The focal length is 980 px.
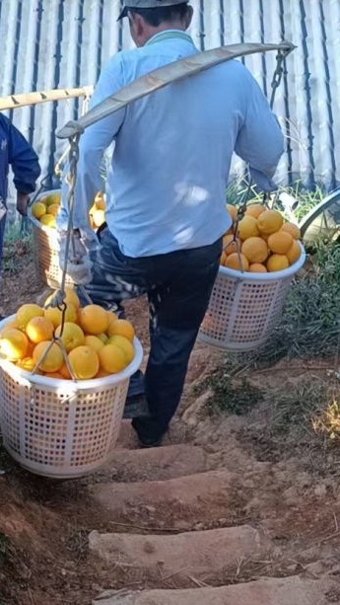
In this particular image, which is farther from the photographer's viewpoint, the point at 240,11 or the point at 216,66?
the point at 240,11

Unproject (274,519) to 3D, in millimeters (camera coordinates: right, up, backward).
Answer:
(428, -881, -3939)

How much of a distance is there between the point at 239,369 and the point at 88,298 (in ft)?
4.46

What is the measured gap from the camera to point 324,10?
10.3 metres

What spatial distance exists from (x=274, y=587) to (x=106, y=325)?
1.10 m

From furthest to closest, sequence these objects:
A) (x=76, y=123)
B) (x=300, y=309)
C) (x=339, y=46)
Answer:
(x=339, y=46) > (x=300, y=309) > (x=76, y=123)

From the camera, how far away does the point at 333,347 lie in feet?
15.8

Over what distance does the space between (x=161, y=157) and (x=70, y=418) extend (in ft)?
3.40

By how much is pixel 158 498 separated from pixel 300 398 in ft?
2.88

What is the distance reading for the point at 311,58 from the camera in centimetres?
996

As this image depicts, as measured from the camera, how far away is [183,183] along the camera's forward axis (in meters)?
3.76

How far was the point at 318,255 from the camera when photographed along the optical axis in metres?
5.43

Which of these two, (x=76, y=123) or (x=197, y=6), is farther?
(x=197, y=6)

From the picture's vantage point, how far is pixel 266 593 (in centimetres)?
334

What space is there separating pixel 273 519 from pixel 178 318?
0.91 meters

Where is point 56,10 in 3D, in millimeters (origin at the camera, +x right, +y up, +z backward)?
(-1148, 2881, -10284)

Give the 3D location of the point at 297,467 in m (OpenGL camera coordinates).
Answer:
(0.55, -0.71, -4.21)

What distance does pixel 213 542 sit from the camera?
367 cm

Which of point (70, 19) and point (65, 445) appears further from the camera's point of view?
point (70, 19)

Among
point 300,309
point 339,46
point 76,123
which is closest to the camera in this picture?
point 76,123

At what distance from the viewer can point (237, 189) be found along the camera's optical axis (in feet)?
21.9

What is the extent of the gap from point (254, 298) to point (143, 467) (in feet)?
2.97

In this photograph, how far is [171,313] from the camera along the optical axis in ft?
13.3
